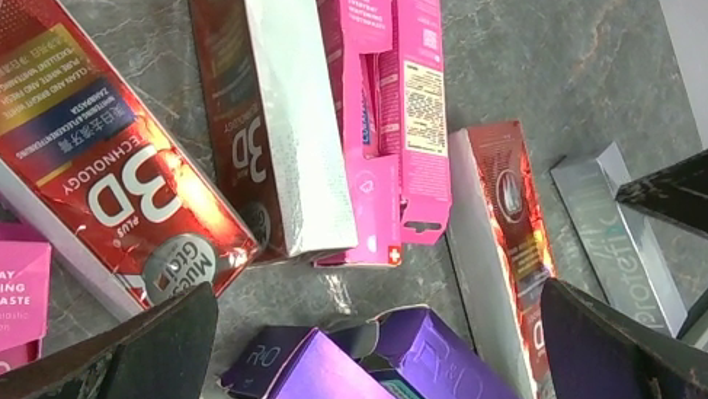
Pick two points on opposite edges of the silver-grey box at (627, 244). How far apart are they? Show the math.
Real size ≈ 5.5 cm
Edges: (591, 260), (654, 233)
Size in pixels = √((654 − 591)² + (260 − 233)²) = 69 px
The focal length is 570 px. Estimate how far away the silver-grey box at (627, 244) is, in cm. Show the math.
Depth = focal length × real size / size in pixels = 570 × 5.5 / 69 = 45.4 cm
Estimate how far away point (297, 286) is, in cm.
30.6
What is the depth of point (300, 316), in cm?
30.4
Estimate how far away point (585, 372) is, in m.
0.117
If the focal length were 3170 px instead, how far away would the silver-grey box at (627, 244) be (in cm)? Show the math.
Depth = focal length × real size / size in pixels = 3170 × 5.5 / 69 = 252.7 cm
